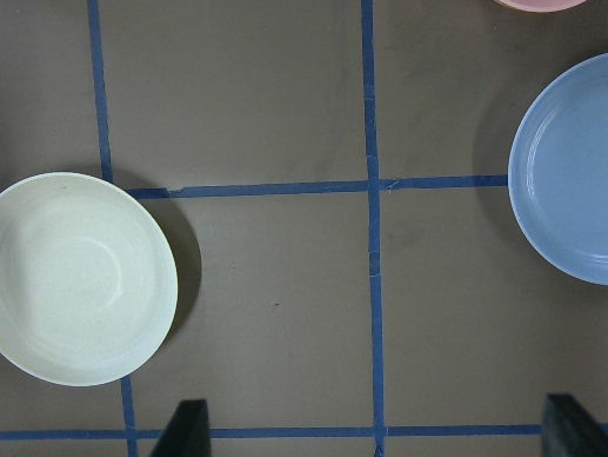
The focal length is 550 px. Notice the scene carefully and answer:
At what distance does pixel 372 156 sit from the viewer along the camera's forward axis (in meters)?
0.489

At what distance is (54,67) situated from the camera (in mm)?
504

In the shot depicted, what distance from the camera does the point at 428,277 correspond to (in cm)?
50.3

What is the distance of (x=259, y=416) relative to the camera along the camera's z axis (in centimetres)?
54.2

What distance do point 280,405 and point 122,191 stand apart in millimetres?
250

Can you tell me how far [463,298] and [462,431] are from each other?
132mm

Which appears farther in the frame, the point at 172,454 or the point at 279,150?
the point at 279,150

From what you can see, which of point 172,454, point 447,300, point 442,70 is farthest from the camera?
point 447,300

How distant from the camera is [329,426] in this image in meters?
0.537

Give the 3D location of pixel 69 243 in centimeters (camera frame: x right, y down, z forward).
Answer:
(-21.9, 1.4, 52.5)

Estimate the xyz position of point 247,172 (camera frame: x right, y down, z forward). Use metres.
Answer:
(-0.052, -0.051, 0.503)

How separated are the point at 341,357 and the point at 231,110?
0.252 meters

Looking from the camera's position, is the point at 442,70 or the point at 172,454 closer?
the point at 172,454

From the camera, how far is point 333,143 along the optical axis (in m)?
0.491

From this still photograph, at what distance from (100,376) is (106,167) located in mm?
195

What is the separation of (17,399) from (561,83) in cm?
59.3

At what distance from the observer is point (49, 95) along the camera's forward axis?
0.509 metres

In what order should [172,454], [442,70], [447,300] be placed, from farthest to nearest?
1. [447,300]
2. [442,70]
3. [172,454]

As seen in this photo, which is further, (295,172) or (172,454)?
(295,172)

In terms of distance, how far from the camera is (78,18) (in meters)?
0.495

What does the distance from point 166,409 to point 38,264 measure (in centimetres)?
18.5

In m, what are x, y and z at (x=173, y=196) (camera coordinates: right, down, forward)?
(-0.121, -0.030, 0.513)

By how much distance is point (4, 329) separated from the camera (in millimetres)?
531
